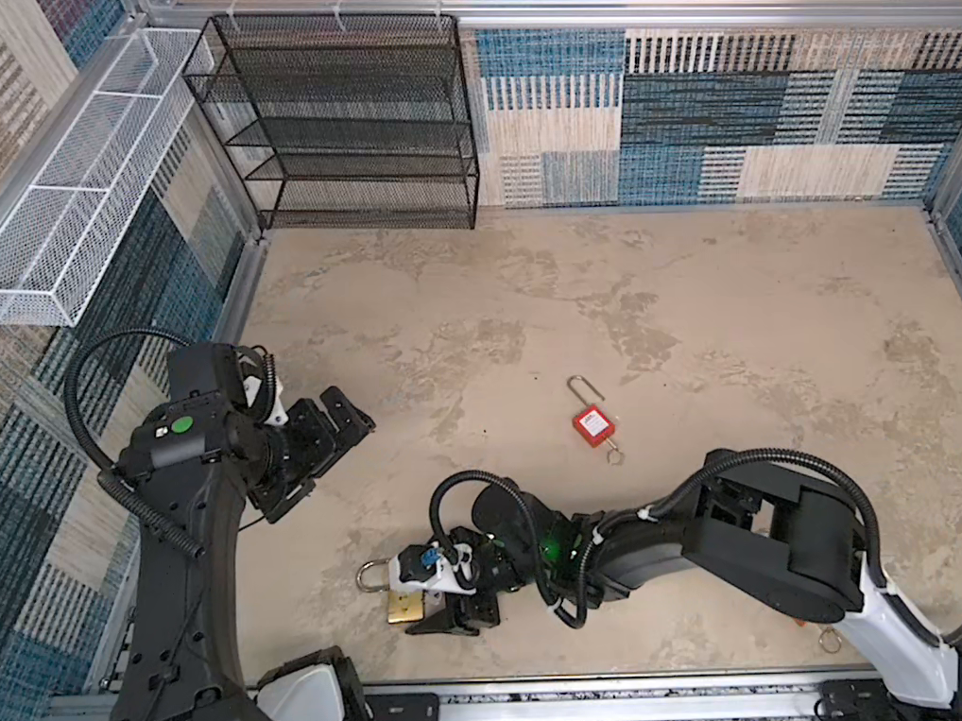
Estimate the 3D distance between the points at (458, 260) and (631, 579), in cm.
63.6
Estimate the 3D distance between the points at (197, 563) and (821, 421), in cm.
78.2
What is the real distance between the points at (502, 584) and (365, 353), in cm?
42.9
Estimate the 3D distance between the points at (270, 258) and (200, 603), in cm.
83.6
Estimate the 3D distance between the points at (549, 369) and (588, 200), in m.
0.367
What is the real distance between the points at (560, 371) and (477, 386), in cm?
12.0
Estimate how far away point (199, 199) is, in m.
1.110
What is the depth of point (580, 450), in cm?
95.0
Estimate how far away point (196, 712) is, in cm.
38.8
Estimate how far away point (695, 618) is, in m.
0.816
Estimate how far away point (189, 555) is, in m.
0.461
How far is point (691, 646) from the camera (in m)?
0.798
